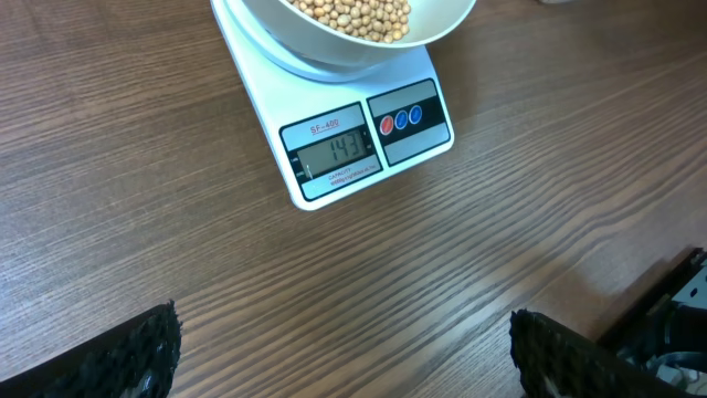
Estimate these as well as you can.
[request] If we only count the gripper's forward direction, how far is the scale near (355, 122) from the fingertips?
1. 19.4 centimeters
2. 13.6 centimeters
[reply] 1
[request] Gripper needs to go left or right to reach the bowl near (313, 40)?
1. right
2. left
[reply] 2
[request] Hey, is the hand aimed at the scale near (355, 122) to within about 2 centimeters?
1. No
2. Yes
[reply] 2
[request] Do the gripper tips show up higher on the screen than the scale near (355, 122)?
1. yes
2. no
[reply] 2
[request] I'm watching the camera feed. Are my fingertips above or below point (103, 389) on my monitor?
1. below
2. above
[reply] 2
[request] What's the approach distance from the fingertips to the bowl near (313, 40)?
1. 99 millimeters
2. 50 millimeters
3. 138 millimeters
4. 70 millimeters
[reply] 3
